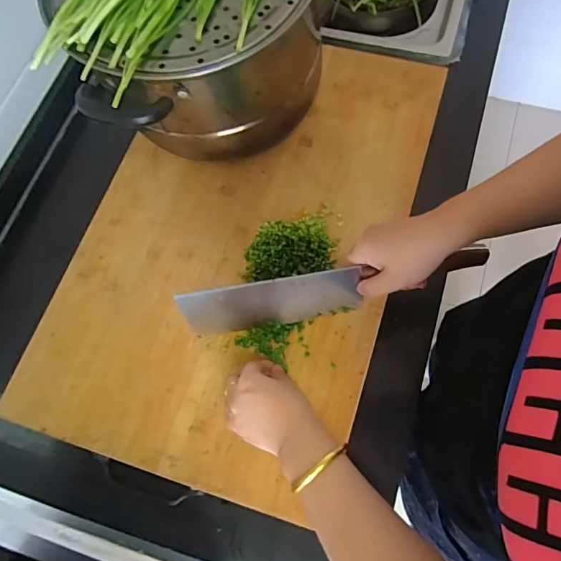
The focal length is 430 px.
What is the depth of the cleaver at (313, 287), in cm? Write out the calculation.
Endpoints: (182, 315), (483, 264)
Physical size ≈ 30.6 cm
Size in pixels = √((483 − 182)² + (315 − 264)²) = 305 px
Depth = focal length × physical size ÷ size in pixels = 430 × 30.6 ÷ 305 = 43.1 cm
